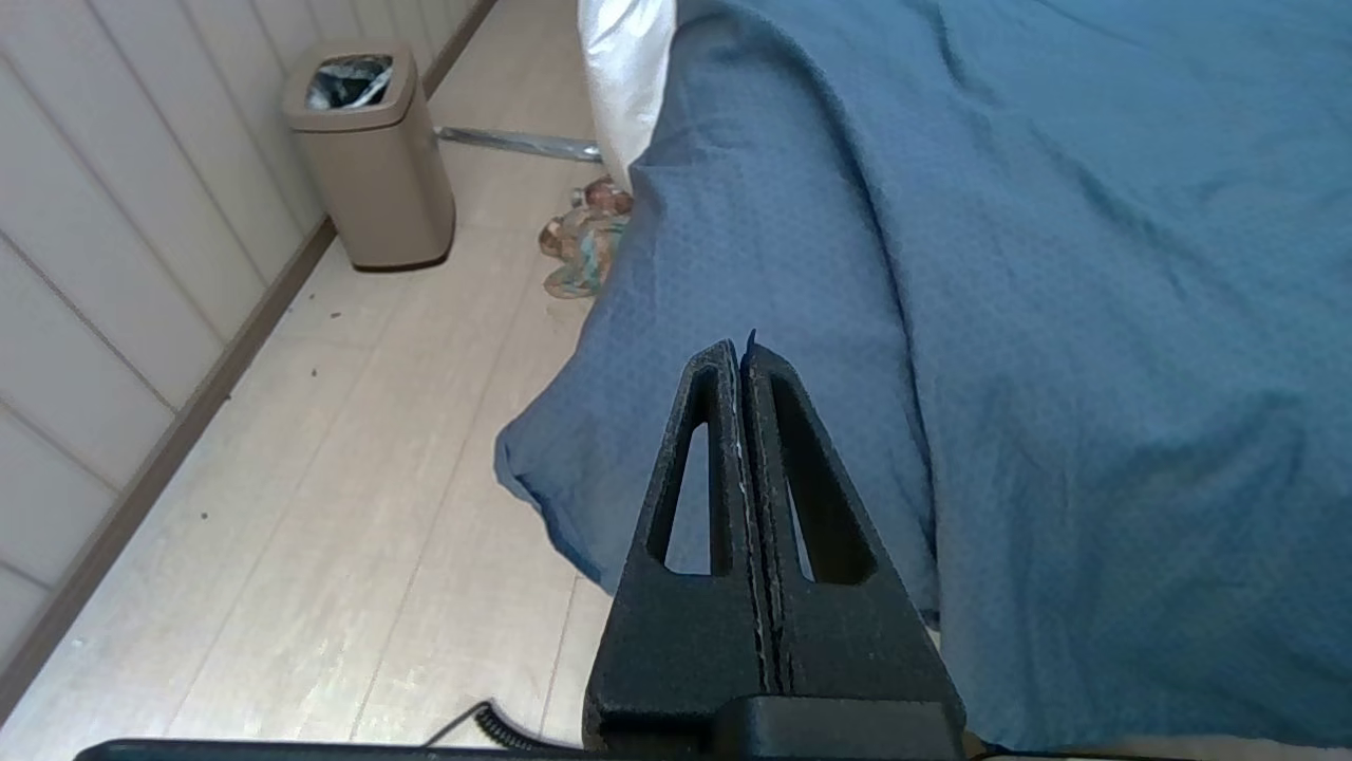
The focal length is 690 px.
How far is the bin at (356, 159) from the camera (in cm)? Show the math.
Physical span ≈ 20.4 cm
Endpoints: (313, 173), (435, 136)
Apparent span = √((435 - 313)² + (173 - 136)²) = 127 px
Distance = focal length × physical span / apparent span = 690 × 20.4 / 127 = 110.8 cm
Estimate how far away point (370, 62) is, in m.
1.122
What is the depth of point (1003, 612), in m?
0.376
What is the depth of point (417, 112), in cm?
112.2
